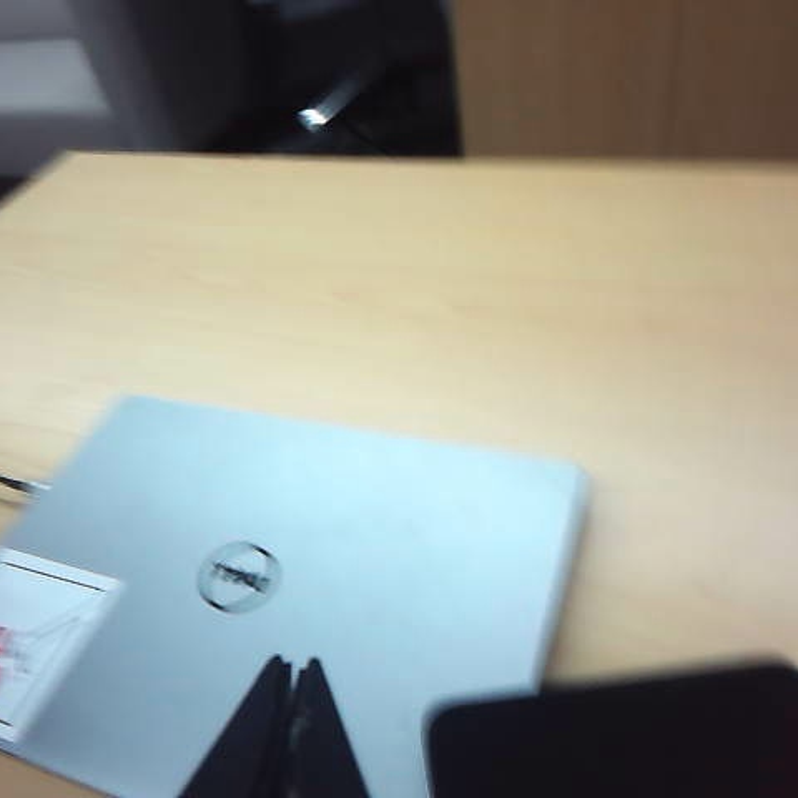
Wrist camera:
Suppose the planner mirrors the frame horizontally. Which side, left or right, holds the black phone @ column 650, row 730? left
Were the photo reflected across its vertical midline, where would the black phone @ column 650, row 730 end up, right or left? left
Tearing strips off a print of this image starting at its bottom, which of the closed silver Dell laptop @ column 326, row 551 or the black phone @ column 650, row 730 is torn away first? the black phone
